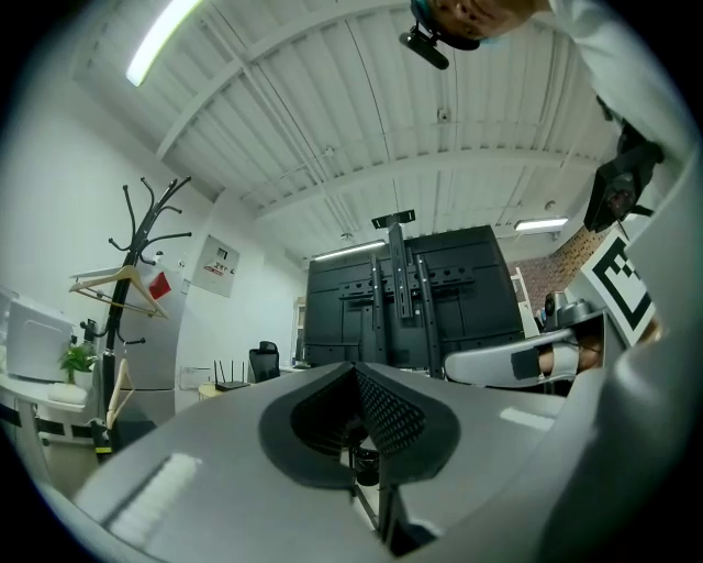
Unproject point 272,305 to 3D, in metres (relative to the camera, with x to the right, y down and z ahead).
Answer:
(-1.149, 0.317, 2.365)

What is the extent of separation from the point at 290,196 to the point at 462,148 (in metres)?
2.10

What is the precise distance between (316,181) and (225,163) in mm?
1102

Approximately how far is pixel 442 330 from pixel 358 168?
1810 mm

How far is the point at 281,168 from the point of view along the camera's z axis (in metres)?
1.58

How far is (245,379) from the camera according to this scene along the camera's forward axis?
5.312 feet

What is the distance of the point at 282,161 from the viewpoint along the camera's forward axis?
1.49m

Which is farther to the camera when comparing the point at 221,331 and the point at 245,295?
the point at 245,295

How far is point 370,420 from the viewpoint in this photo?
82 mm

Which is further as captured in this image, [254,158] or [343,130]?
[254,158]

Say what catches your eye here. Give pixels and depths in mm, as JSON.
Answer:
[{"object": "black screen stand", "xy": [409, 298], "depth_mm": 705}]

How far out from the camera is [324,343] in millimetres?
884

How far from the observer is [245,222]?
1.94 metres

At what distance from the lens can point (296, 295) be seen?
3052mm

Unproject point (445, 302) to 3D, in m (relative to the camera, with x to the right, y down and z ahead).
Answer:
(0.447, 0.088, 0.711)

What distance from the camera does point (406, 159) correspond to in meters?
1.47

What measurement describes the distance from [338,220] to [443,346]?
2.23 meters
